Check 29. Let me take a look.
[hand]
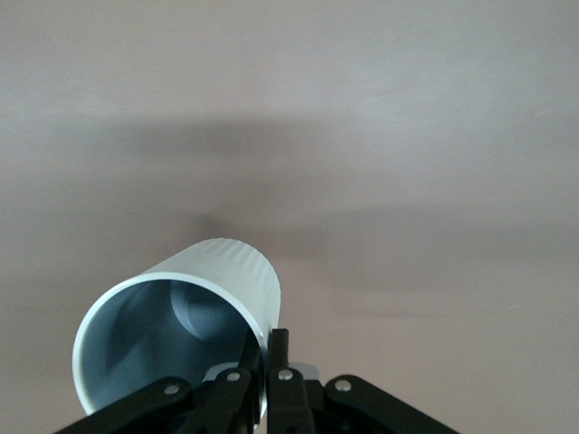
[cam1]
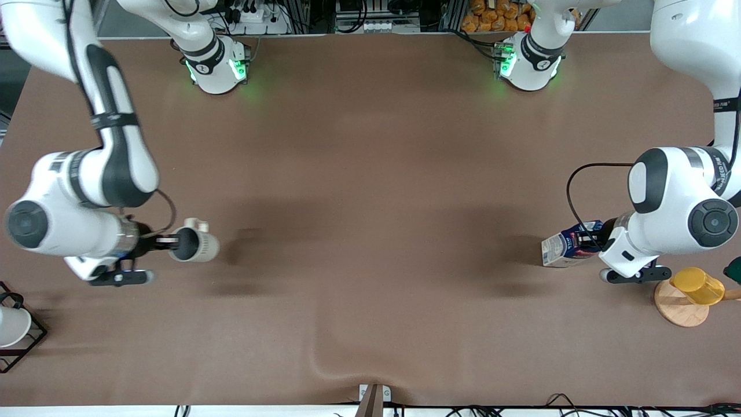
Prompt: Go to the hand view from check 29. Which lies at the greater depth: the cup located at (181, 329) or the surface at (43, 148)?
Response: surface at (43, 148)

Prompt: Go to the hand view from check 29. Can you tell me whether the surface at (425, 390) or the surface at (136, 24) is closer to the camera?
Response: surface at (136, 24)

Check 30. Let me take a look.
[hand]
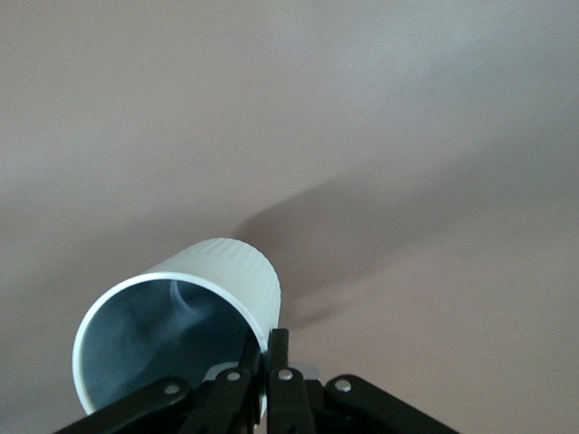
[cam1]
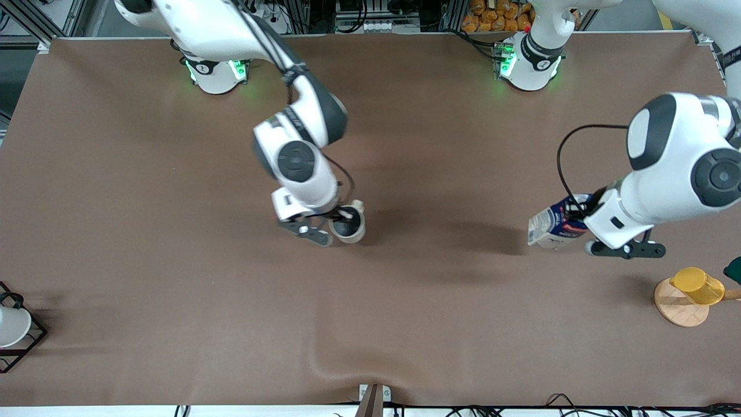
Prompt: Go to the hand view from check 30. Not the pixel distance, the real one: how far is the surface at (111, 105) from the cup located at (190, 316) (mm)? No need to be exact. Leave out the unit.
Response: 173

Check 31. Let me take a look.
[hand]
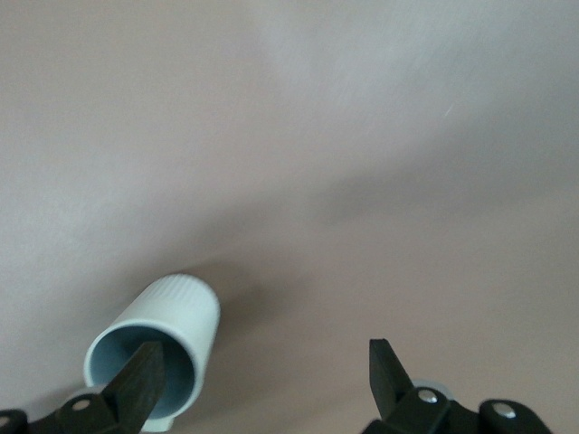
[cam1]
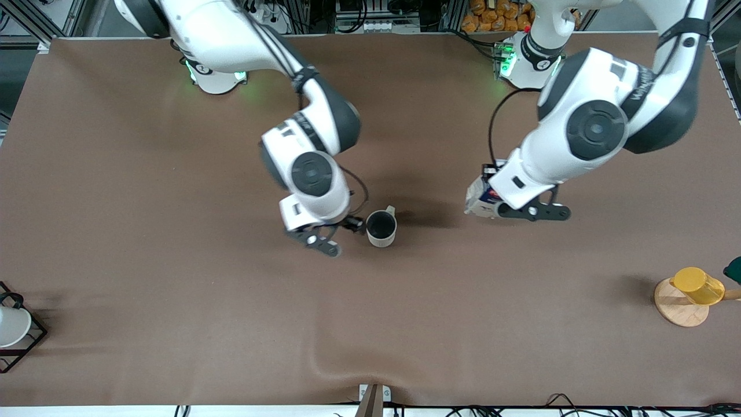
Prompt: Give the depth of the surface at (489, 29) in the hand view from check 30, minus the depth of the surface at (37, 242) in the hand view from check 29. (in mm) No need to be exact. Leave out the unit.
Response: -98

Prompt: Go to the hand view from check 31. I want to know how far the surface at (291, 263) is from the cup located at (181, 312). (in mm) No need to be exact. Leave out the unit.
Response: 113

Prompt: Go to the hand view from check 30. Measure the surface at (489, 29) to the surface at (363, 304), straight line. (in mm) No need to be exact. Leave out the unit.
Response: 230

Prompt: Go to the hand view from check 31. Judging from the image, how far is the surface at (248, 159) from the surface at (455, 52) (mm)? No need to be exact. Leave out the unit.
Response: 200

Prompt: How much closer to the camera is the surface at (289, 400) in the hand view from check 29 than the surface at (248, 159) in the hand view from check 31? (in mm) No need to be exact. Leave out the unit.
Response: 212

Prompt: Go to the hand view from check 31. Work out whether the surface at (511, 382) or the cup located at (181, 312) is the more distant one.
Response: surface at (511, 382)

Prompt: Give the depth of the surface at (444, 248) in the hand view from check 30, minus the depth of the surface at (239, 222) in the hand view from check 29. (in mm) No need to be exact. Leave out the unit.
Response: -44

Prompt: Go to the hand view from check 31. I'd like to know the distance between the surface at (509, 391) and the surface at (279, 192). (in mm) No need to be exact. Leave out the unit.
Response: 331

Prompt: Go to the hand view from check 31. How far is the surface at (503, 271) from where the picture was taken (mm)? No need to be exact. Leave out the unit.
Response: 344

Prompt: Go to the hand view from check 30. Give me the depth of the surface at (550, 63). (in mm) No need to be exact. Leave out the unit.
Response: 254

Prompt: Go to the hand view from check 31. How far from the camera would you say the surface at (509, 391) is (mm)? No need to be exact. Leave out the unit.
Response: 375

